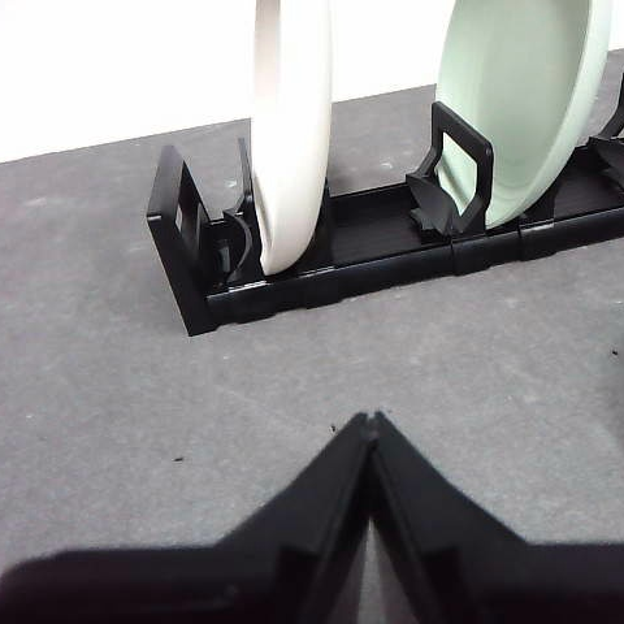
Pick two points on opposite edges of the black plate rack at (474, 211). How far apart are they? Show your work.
Physical span ≈ 10.6 cm
Endpoints: (452, 110), (487, 267)
Apparent span = √((487 − 452)² + (267 − 110)²) = 161 px
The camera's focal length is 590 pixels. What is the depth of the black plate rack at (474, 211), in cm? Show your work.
Depth = focal length × physical span ÷ apparent span = 590 × 10.6 ÷ 161 = 38.8 cm
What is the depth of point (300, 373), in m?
0.31
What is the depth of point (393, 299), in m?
0.36
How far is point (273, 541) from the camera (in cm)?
7.9
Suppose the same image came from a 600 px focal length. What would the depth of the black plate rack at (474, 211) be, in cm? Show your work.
Depth = focal length × physical span ÷ apparent span = 600 × 10.6 ÷ 161 = 39.5 cm
